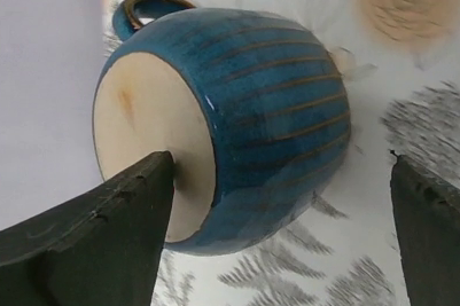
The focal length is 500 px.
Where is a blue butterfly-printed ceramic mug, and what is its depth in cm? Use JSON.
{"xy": [219, 89], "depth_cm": 13.5}
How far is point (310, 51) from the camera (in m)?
0.166
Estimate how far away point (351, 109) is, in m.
0.181
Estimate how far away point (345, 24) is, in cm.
17.6
